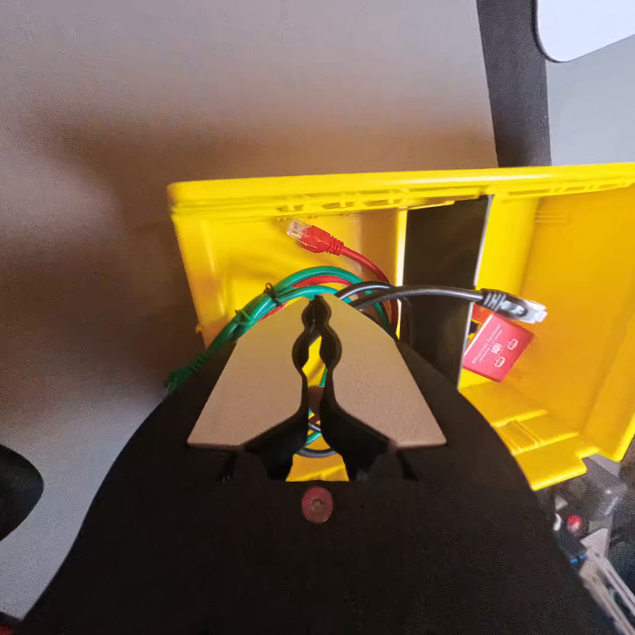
Depth-wise, point [237, 416] or point [189, 254]: which comes first?
=> point [237, 416]
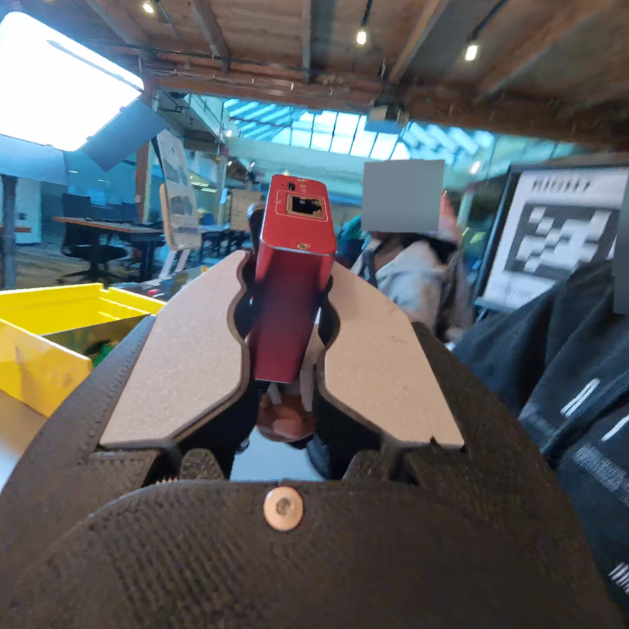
Depth-wise, point [362, 30] or point [60, 477]: which comes first?
=> point [60, 477]
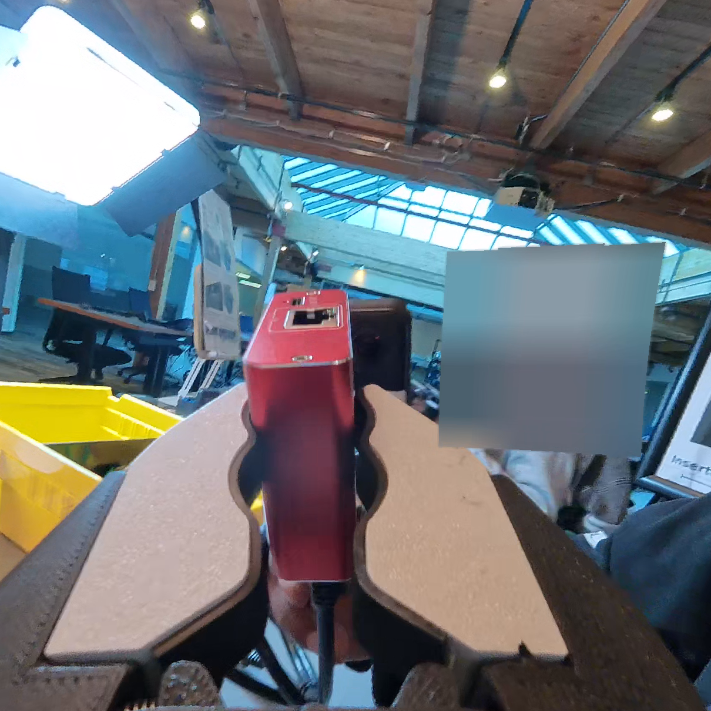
Depth-wise, point [1, 483] or point [580, 655]: which comes first?
=> point [580, 655]
